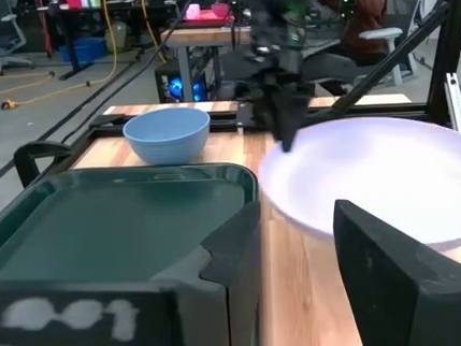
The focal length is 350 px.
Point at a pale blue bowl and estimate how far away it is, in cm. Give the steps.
Position in the image: (170, 146)
Opposite edges: (125, 135), (207, 135)
Size in pixels = 207 - 125 = 82 px
True size ≈ 14.3 cm
Depth = focal length × true size / size in pixels = 350 × 14.3 / 82 = 61.0 cm
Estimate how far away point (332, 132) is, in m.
0.448
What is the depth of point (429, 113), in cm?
74.6
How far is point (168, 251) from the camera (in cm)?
42.9
